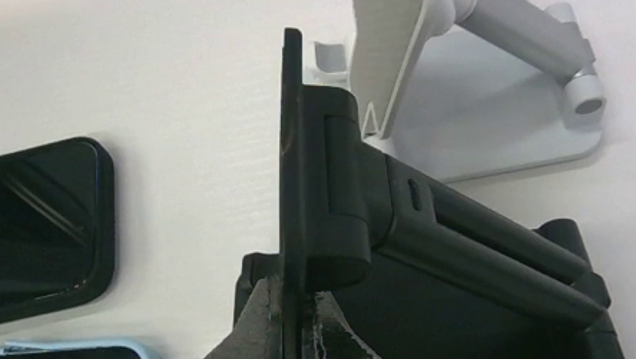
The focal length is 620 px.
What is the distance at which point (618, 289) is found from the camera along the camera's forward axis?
0.21 metres

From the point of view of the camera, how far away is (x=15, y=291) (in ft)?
0.79

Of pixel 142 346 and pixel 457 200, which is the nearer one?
pixel 457 200

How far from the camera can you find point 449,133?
242 millimetres

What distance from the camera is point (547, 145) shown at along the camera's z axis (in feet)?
0.76

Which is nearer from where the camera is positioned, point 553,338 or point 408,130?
point 553,338

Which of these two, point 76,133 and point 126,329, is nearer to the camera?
point 126,329

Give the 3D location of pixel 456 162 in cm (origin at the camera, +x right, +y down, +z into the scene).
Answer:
(5.2, -0.6, 23.6)

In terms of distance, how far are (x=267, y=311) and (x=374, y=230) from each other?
1.03 inches

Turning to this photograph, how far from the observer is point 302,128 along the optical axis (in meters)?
0.12

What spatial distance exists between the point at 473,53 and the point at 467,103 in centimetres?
2.4

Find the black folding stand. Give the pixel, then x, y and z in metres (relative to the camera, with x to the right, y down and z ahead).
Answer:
(443, 263), at (0.027, 0.018, 0.134)

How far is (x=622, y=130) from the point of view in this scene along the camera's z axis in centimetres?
23.8

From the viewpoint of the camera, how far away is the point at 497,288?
0.475 ft

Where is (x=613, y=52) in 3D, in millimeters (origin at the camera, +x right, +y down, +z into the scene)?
(119, -51, 254)

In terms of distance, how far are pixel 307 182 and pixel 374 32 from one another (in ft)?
0.34

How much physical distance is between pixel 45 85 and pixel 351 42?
0.15 m

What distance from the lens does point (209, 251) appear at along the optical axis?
0.24m
